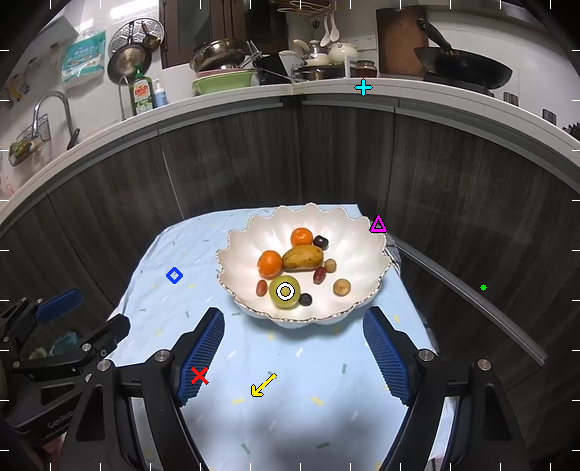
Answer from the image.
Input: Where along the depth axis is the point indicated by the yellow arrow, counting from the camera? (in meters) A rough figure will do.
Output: 0.24 metres
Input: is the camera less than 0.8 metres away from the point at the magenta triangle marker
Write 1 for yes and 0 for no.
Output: 1
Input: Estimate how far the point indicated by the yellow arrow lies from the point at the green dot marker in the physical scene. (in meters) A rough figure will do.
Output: 0.48 metres
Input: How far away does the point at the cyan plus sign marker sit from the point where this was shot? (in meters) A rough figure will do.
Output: 0.38 metres
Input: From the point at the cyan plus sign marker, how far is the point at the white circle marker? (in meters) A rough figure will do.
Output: 0.46 metres
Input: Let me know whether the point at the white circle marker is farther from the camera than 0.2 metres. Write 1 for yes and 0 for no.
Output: 1
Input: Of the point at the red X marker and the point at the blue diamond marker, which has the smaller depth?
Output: the point at the red X marker
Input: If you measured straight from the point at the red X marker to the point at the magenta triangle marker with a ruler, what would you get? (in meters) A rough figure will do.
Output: 0.57 metres
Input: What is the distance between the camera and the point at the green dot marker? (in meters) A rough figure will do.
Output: 0.35 metres
